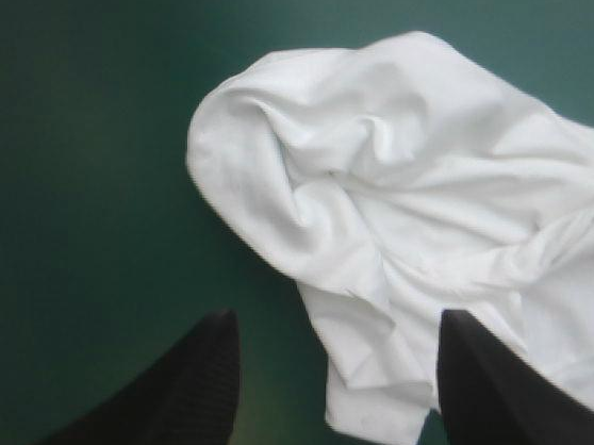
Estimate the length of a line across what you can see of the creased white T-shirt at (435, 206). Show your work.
Real size ≈ 22.2 cm
Opposite edges: (432, 408), (438, 39)
Apparent size = √((438 − 432)² + (408 − 39)²) = 369 px
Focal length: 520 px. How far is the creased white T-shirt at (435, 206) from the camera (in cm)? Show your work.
Depth = focal length × real size / apparent size = 520 × 22.2 / 369 = 31.3 cm
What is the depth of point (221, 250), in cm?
33.9
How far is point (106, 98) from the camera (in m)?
0.360
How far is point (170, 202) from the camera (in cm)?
34.7
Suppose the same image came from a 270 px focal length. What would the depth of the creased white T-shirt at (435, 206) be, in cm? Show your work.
Depth = focal length × real size / apparent size = 270 × 22.2 / 369 = 16.2 cm
